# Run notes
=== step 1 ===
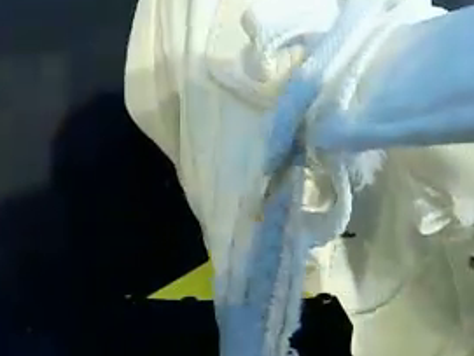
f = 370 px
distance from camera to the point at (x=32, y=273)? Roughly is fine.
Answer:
About 16 cm.
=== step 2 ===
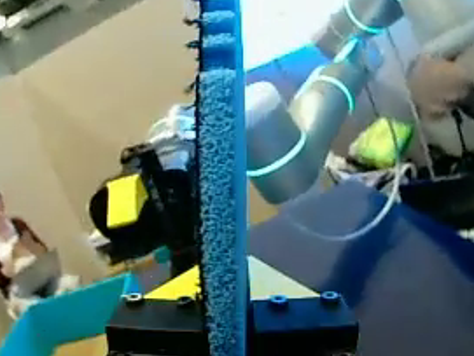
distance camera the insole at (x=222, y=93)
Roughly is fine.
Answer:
About 6 cm.
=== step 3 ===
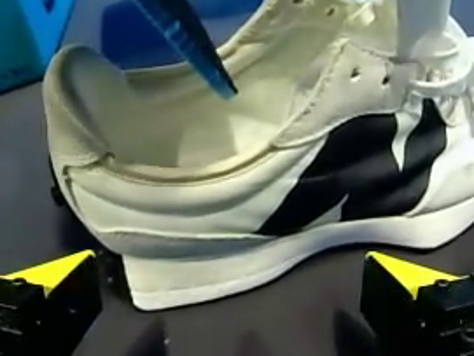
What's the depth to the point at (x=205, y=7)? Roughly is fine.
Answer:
About 41 cm.
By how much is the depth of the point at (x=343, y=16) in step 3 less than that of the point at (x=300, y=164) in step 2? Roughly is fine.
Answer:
37 cm.
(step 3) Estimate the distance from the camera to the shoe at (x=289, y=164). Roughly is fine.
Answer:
About 13 cm.
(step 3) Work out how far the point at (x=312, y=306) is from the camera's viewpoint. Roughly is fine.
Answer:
About 17 cm.
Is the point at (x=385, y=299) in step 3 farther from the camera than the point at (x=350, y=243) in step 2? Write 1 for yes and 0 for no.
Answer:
0
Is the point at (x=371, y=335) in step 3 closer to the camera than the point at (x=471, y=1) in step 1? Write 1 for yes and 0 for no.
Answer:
1
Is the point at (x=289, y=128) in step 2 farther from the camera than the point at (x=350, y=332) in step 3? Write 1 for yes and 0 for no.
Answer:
1
